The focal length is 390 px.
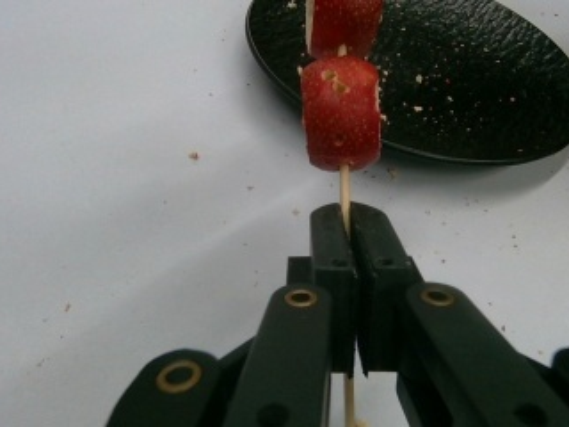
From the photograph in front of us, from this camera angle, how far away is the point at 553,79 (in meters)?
0.232

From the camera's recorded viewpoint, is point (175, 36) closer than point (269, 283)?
No

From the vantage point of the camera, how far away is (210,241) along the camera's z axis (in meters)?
0.158

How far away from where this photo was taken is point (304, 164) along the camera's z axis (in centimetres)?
18.9

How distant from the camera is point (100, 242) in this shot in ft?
0.500

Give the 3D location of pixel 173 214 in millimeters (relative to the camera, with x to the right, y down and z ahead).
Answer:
(-46, 0, 164)

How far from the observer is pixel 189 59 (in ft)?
0.759

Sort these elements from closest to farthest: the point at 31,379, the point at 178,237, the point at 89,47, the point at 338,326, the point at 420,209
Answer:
1. the point at 338,326
2. the point at 31,379
3. the point at 178,237
4. the point at 420,209
5. the point at 89,47

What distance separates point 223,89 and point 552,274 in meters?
0.189

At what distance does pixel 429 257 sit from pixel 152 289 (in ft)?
0.372

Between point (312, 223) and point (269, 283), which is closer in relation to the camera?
point (312, 223)

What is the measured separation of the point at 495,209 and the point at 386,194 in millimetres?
55

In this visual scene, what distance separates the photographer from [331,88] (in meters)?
0.090

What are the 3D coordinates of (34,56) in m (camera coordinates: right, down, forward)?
(-0.138, -0.087, 0.217)

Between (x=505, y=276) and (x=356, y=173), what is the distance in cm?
8.1

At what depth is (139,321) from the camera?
0.135 metres

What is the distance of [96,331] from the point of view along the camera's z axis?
132 mm
